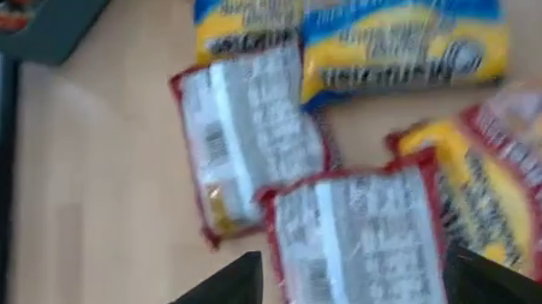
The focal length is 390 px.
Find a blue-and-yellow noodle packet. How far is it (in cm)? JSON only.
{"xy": [392, 40], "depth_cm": 23.1}
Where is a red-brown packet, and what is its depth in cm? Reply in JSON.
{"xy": [389, 270], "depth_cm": 22.0}
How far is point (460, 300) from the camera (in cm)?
9.3
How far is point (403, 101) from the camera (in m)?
0.26
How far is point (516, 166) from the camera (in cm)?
20.9
